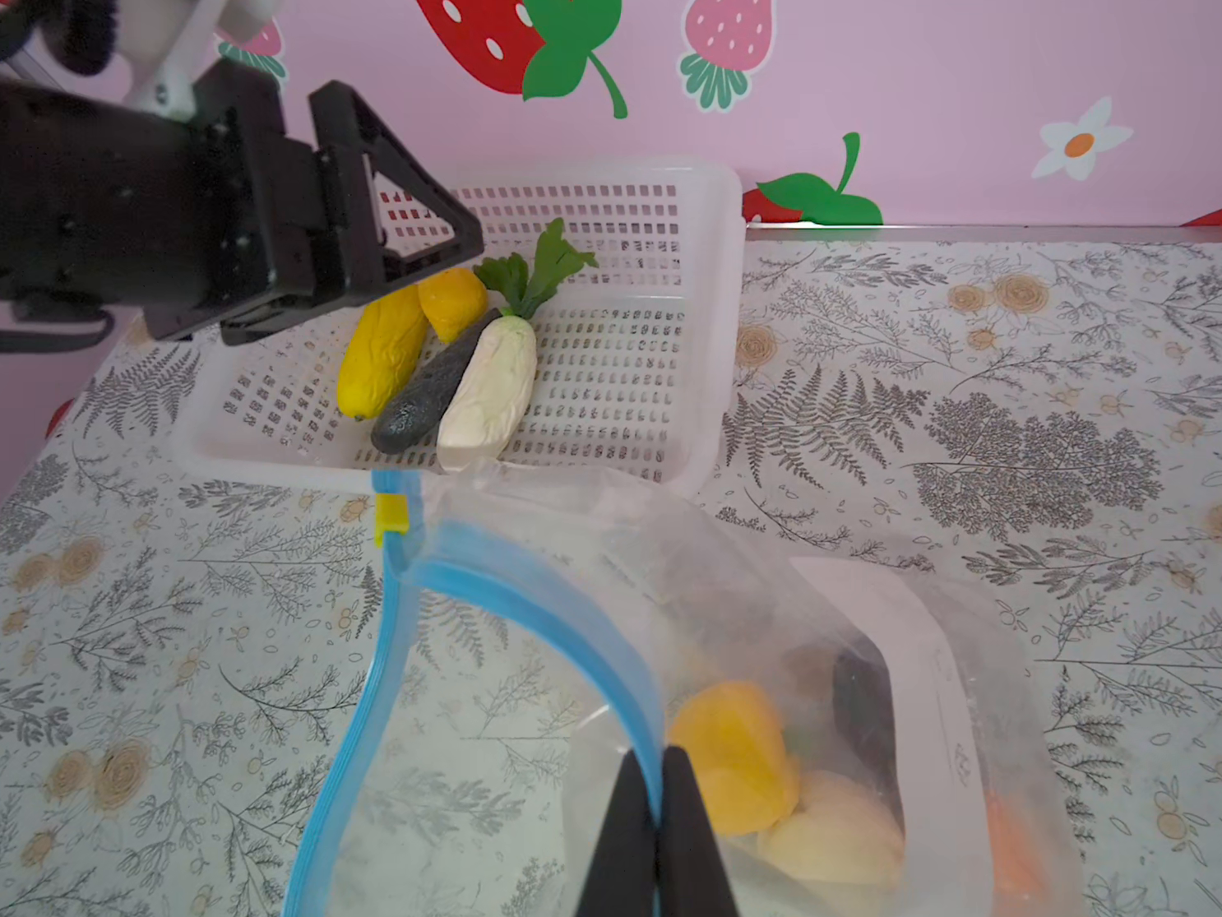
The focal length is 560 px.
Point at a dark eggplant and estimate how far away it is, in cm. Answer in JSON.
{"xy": [417, 406], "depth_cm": 43.1}
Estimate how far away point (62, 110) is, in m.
0.152
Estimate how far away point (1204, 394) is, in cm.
38.5
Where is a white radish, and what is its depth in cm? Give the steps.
Location: (488, 406)
Opposite edges: (459, 382), (524, 413)
Size in pixels = sqrt((524 - 459)^2 + (413 - 382)^2) = 72 px
Physical size: about 5.2 cm
Depth = focal length * physical size / size in pixels = 560 * 5.2 / 72 = 40.4 cm
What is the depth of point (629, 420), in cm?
43.1
